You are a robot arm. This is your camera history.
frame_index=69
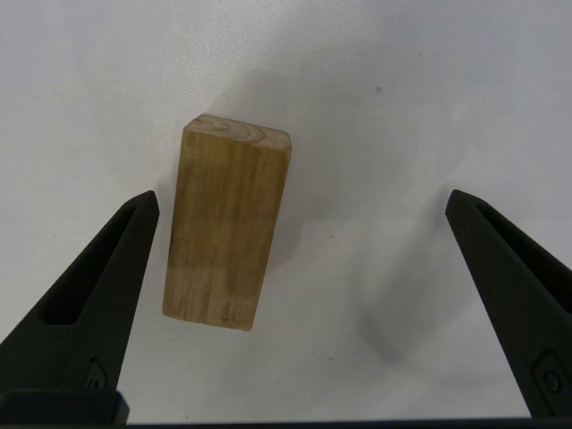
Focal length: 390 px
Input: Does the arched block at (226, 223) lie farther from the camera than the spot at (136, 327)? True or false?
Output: false
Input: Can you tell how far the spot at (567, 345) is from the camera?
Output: 7.3 cm
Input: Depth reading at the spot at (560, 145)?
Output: 13.0 cm
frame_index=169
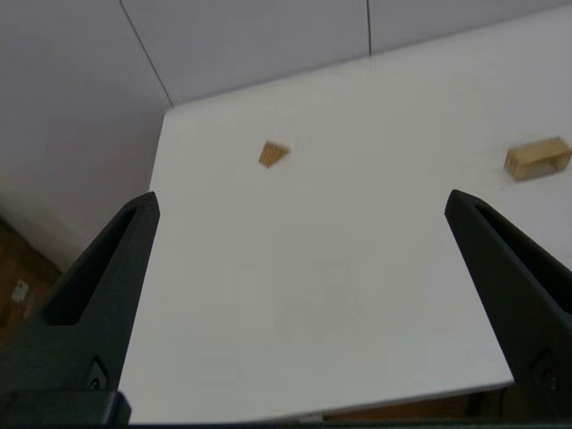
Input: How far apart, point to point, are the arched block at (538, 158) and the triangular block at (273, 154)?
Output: 34.8 cm
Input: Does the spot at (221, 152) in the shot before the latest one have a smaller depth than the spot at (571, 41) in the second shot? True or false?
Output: true
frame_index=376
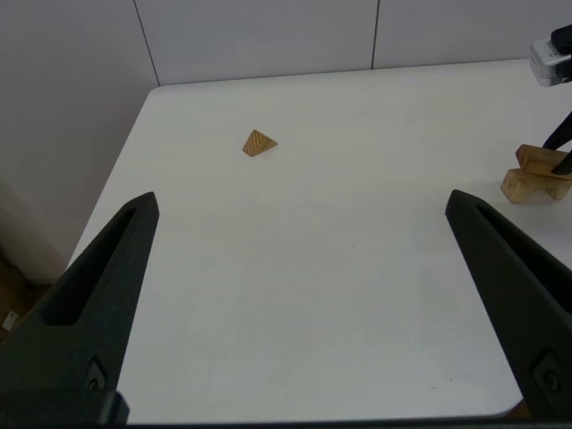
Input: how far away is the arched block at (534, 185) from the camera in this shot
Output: 42.4 cm
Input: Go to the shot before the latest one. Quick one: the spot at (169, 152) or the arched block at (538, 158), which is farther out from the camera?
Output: the spot at (169, 152)
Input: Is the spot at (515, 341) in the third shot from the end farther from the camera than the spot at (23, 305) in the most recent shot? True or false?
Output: false
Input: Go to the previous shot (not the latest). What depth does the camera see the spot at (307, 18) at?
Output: 67.1 cm
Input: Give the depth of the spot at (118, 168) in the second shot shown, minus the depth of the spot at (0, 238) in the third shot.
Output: -16.5 cm
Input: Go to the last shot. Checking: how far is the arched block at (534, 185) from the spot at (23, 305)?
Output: 139.4 cm
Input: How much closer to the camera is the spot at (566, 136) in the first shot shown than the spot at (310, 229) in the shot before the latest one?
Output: 36.4 cm
